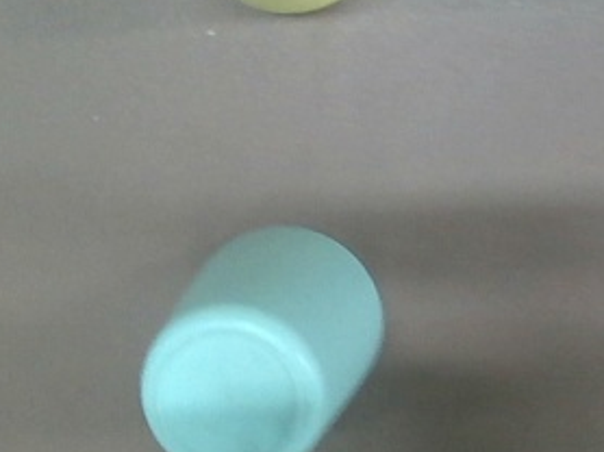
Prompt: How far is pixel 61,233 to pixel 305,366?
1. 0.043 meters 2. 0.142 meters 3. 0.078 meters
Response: 2.

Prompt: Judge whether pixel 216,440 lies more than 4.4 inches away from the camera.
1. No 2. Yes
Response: 2.

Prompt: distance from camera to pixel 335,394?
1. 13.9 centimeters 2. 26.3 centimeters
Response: 2.

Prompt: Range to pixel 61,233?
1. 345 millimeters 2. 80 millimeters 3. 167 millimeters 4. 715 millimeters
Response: 1.

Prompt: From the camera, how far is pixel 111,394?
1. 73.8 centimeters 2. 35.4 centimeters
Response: 2.

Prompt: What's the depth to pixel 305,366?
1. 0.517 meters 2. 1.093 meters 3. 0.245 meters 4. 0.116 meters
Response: 3.

